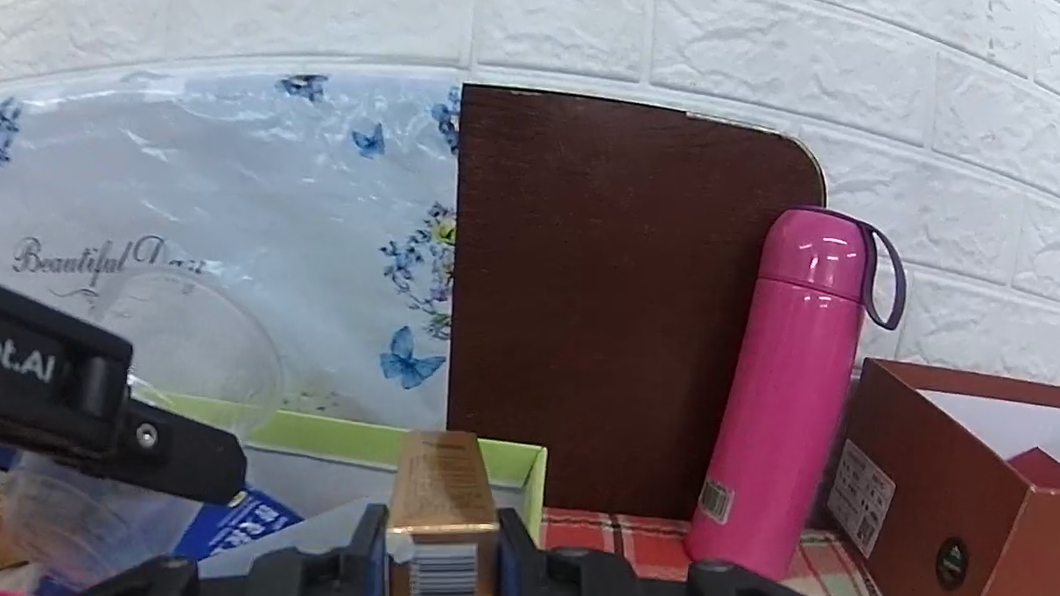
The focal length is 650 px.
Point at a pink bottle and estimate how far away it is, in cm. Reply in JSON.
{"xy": [812, 296], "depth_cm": 28.2}
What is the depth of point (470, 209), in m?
0.354
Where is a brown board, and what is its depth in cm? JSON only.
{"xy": [613, 228], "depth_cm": 34.4}
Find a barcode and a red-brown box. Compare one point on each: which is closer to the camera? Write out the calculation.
Barcode: at (443, 580), depth ≈ 11.9 cm
Red-brown box: at (963, 540), depth ≈ 22.3 cm
Comparison: 11.9 < 22.3
Closer to the camera: barcode
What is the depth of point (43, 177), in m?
0.386
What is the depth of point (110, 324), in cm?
41.1
